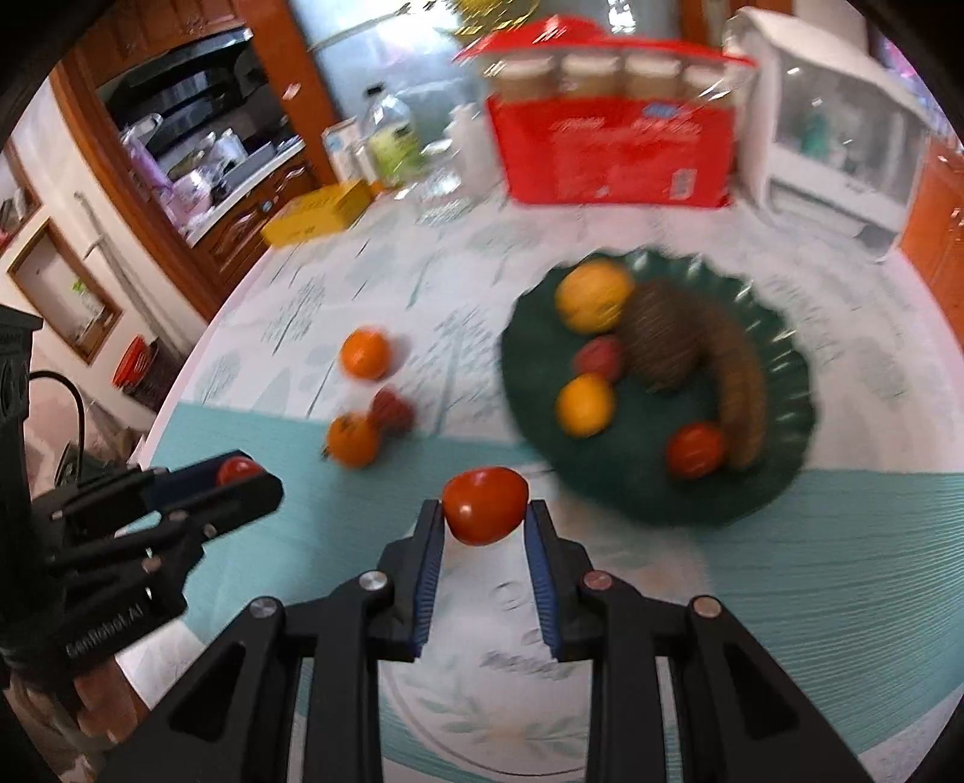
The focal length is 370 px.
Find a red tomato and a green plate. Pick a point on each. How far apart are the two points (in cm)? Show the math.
Red tomato: at (483, 504), depth ≈ 11.3 cm
Green plate: at (617, 468), depth ≈ 21.0 cm
Offset in the image plane ≈ 8.1 cm
Depth offset = 21.0 - 11.3 = 9.7 cm
Straight-line distance = sqrt(offset in the image plane^2 + depth offset^2) = sqrt(8.1^2 + 9.7^2) = 12.6 cm
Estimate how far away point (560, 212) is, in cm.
38.5
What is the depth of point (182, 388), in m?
0.392
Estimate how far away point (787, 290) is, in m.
0.261
